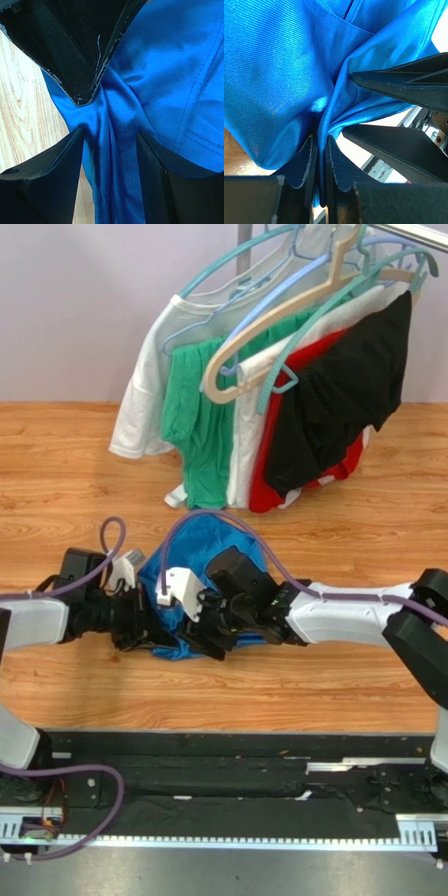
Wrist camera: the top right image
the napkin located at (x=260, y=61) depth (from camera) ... 9.2 centimetres
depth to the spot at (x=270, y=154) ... 11.8 centimetres
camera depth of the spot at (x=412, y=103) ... 12.8 centimetres
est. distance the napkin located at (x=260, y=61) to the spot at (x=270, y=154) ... 5.6 centimetres
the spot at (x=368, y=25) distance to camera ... 15.0 centimetres
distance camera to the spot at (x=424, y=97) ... 12.1 centimetres
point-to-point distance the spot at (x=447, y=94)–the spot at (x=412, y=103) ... 2.1 centimetres
